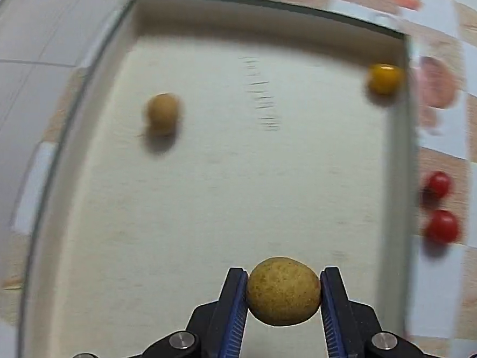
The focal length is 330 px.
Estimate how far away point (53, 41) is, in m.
0.856
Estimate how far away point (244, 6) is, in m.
0.208
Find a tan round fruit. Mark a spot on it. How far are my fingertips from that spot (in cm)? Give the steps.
Where the fingertips would meet: pixel (283, 278), depth ≈ 13.1 cm
Tan round fruit: pixel (282, 294), depth ≈ 10.4 cm
Forward = object depth − fingertip depth = 10.4 − 13.1 = -2.7 cm
Right of the fingertips ≈ 0.0 cm
Down from the fingertips ≈ -0.2 cm
Total distance = √(forward² + right² + down²) = √((-2.7)² + 0.0² + (-0.2)²) = 2.7 cm
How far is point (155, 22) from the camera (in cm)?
22.5
